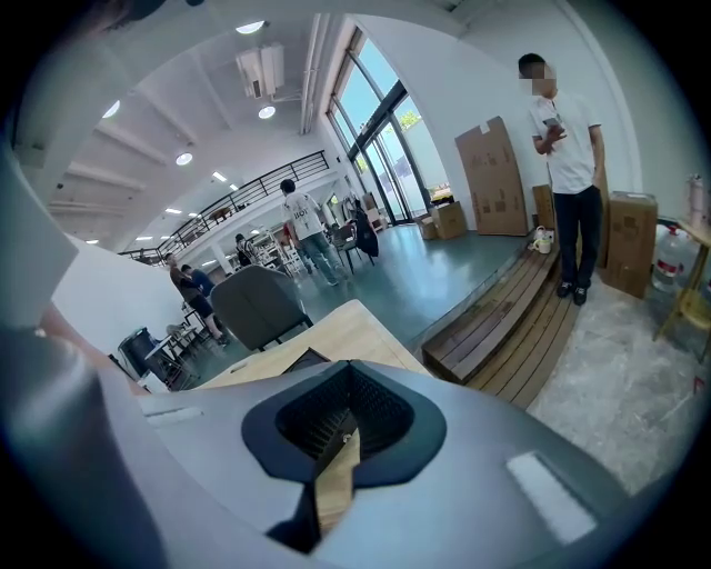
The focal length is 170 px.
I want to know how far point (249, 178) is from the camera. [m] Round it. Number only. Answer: 4.8
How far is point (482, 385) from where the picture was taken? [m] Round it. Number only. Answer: 0.7
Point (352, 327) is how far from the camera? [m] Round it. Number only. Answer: 0.6
